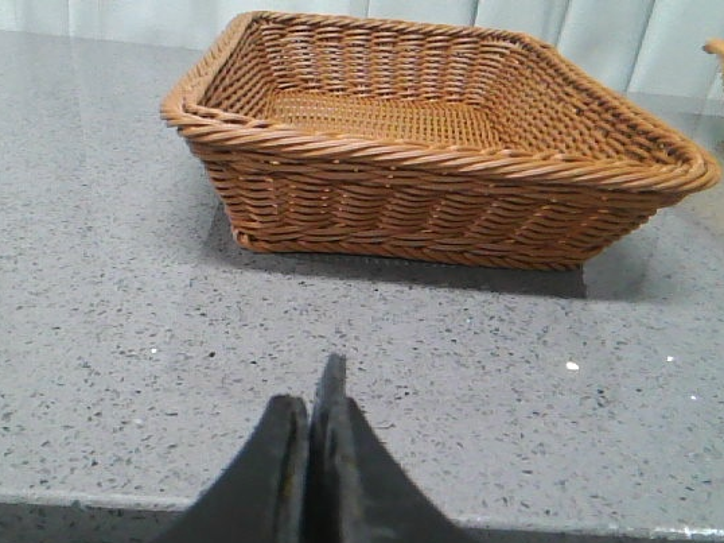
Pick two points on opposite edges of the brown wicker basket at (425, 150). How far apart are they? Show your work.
Physical size ≈ 23.0 cm
Opposite edges: (169, 126), (713, 159)
Size in the image = √((713 − 169)² + (159 − 126)²) = 545 px
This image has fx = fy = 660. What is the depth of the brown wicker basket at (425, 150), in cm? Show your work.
Distance = focal length × physical size / size in the image = 660 × 23.0 / 545 = 27.9 cm
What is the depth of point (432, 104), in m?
0.557
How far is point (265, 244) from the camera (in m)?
0.312
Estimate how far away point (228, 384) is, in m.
0.228
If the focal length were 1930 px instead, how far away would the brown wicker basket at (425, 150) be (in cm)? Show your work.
Distance = focal length × physical size / size in the image = 1930 × 23.0 / 545 = 81.4 cm
